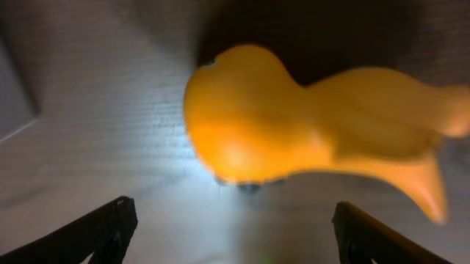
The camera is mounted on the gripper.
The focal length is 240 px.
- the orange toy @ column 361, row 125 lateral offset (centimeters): 5.9 to the right
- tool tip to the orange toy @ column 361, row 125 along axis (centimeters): 2.9
